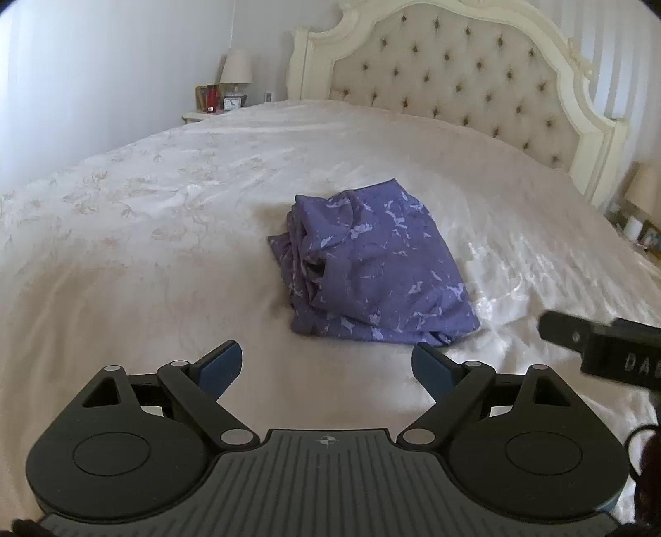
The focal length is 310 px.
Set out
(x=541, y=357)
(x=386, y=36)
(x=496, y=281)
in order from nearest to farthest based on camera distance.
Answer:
(x=541, y=357) < (x=496, y=281) < (x=386, y=36)

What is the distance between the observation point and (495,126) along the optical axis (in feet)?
3.616

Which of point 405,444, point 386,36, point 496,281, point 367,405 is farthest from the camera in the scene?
point 386,36

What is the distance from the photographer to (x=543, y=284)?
47.0cm

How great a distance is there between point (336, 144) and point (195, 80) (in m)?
1.120

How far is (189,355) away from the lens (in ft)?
0.937

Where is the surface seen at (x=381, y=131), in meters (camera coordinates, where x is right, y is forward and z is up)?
(0.203, 1.042, 0.549)

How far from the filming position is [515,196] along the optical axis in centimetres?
76.7

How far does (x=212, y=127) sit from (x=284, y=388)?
3.254 ft

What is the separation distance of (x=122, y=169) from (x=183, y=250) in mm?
424

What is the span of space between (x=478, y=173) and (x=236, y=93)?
4.503 ft

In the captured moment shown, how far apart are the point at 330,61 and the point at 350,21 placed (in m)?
0.251

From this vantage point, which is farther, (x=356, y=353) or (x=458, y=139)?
(x=458, y=139)

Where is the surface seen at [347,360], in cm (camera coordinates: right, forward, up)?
(2.1, 30.5, -8.5)

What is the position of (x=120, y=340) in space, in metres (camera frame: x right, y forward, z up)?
(-0.233, 0.281, -0.070)

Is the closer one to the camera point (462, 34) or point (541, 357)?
point (541, 357)

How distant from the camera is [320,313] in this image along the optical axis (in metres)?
0.337

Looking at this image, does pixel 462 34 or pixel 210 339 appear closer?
pixel 210 339

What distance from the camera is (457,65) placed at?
1.035 meters

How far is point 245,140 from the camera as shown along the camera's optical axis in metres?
0.852

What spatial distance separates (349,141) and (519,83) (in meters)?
0.865

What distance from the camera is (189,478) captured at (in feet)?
0.149

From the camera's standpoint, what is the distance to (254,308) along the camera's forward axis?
0.353 metres
